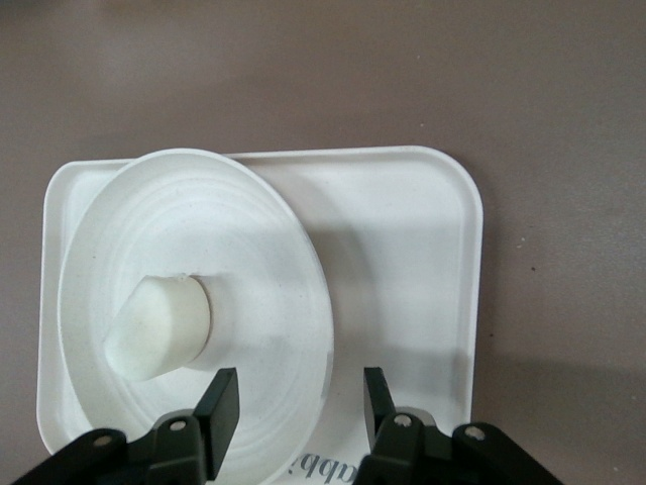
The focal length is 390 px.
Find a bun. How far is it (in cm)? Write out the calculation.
Location: (160, 329)
Opposite edges: (126, 379), (196, 280)
Size in pixels = sqrt((196 - 126)**2 + (379 - 280)**2) = 121 px
Actual size ~ 6.6 cm
Depth = focal length * actual size / size in pixels = 390 * 6.6 / 121 = 21.3 cm
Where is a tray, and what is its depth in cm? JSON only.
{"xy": [405, 254], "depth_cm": 19.6}
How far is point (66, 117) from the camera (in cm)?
30.1
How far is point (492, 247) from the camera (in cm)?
18.3
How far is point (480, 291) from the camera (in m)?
0.185
